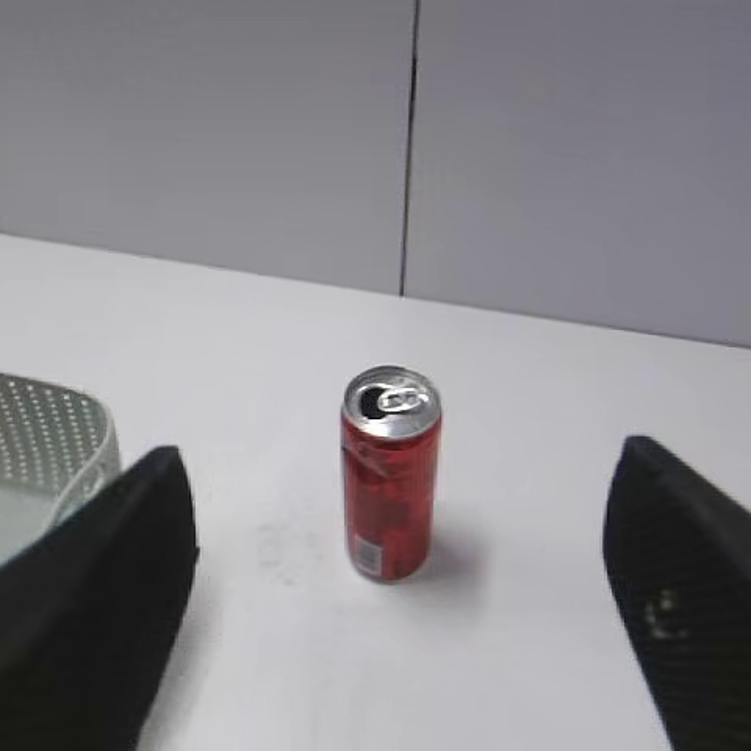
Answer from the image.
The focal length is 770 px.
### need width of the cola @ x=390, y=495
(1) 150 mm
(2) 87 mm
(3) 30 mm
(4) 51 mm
(4)

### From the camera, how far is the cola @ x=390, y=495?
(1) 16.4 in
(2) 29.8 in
(1)

